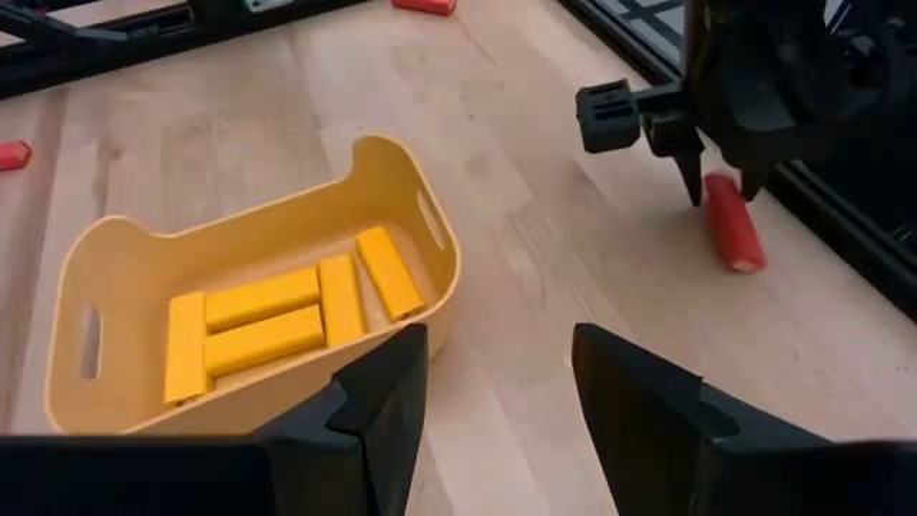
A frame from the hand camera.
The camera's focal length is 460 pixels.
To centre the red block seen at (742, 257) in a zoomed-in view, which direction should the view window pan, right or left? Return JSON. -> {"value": "right"}
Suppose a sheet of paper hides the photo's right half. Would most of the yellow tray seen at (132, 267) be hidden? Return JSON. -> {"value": "no"}
